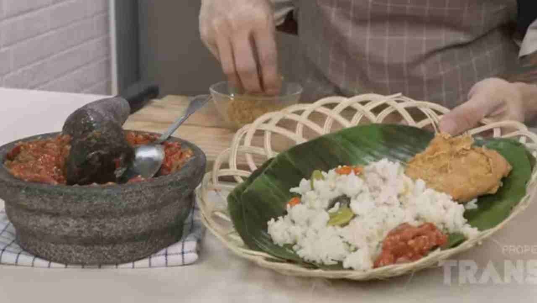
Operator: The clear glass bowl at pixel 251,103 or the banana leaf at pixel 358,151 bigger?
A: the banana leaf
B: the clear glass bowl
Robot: A
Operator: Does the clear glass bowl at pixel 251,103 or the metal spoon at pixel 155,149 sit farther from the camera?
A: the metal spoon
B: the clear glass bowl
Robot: B
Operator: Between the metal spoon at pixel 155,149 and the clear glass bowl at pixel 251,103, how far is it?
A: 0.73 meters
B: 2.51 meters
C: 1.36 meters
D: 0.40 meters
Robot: D
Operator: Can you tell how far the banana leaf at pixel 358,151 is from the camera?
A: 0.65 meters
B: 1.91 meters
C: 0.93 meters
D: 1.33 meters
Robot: D
